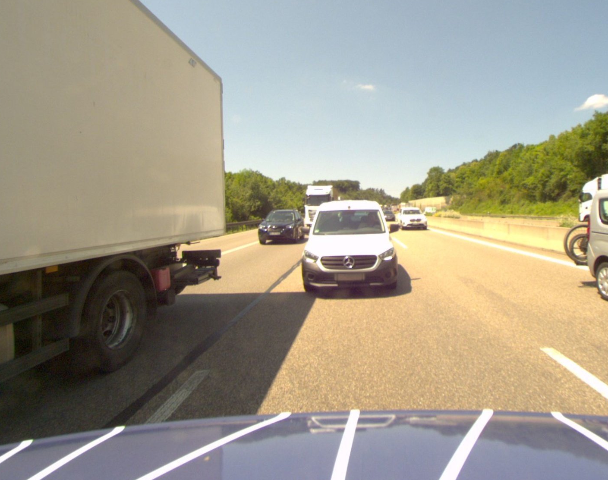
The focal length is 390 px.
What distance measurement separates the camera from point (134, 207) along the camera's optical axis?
4.48 meters

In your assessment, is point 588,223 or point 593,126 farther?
point 593,126

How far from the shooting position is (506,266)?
10.5m

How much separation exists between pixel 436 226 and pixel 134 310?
95.8 ft

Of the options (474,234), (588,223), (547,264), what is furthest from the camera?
(474,234)

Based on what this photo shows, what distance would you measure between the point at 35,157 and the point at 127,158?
120 cm

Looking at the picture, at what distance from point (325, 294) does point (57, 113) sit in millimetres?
4574

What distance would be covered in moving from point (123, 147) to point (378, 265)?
4.52 metres

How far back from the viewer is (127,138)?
172 inches

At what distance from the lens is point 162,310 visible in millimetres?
5727

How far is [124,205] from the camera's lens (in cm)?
434

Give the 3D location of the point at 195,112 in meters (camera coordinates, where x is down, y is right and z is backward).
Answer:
(-1.94, -1.59, -6.12)

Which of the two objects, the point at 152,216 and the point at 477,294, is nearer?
the point at 152,216

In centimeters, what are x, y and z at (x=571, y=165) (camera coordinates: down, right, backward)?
(-1198, 4365, -5804)

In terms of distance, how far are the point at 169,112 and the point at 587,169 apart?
68.3 meters

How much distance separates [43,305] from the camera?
3662 millimetres

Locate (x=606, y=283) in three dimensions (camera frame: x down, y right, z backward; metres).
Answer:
(0.68, 4.70, -5.57)

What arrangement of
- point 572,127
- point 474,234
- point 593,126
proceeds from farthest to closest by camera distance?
point 572,127, point 593,126, point 474,234

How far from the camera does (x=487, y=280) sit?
8.48 meters

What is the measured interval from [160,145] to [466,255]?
431 inches

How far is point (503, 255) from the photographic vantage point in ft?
42.0

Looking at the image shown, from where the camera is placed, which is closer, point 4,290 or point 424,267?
point 4,290

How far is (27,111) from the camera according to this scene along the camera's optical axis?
10.4 feet
